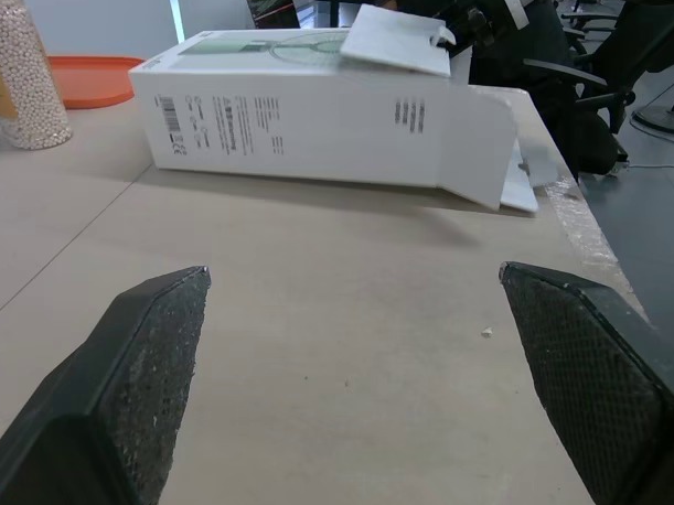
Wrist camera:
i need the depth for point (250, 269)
About 280 mm
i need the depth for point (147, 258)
About 286 mm
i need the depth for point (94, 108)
About 473 mm
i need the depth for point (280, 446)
About 188 mm
